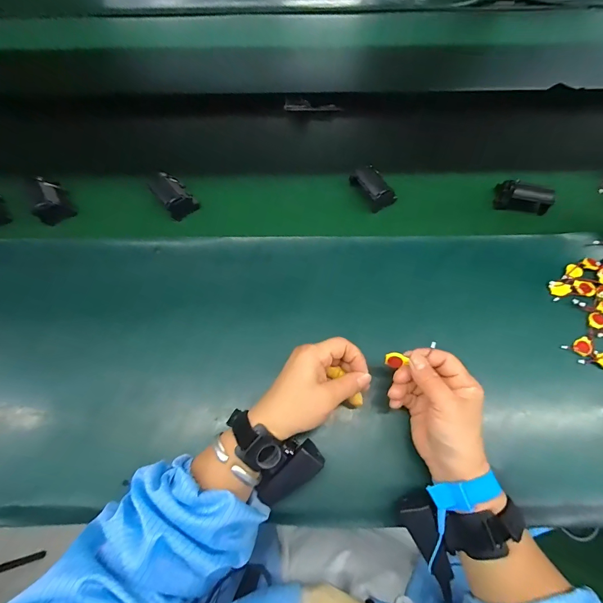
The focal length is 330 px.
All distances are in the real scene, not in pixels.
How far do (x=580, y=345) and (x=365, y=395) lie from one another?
282 millimetres

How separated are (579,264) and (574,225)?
0.077 meters

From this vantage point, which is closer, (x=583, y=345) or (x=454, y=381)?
(x=454, y=381)

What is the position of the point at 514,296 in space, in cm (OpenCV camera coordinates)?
(28.7, -0.7, 43.9)

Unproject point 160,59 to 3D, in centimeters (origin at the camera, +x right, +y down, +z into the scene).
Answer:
(-34.9, -60.0, 80.7)

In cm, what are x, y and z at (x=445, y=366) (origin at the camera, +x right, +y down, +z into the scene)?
(15.0, 6.7, 33.9)

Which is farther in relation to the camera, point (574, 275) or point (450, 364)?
point (574, 275)

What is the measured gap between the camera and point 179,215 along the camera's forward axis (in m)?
0.507

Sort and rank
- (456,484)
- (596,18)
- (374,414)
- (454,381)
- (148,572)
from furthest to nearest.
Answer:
1. (596,18)
2. (374,414)
3. (454,381)
4. (456,484)
5. (148,572)

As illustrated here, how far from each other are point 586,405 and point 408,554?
277 mm

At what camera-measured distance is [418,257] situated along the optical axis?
45.2 centimetres

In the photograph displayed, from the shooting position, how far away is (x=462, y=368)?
338 millimetres

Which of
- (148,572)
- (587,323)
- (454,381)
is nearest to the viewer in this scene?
(148,572)

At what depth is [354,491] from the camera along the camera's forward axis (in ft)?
1.171

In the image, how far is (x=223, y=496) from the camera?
11.26 inches

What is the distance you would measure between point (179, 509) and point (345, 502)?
173 mm

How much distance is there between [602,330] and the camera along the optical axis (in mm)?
417

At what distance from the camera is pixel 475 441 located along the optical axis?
305mm

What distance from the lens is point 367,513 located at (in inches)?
13.63

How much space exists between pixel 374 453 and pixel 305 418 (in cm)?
11.6

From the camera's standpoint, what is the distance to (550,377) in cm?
39.9

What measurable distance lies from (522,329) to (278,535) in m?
0.416

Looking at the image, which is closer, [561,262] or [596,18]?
[561,262]
